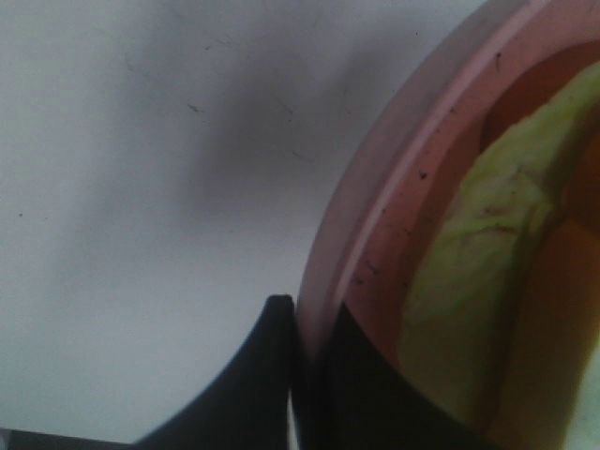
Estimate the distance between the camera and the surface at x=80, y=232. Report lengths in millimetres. 198
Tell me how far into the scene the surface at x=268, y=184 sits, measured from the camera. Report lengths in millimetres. 226
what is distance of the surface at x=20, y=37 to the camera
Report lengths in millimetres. 171
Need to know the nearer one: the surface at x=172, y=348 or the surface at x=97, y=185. surface at x=97, y=185
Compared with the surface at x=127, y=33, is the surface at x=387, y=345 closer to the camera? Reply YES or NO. YES.
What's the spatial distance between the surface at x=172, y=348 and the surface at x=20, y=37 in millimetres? 148
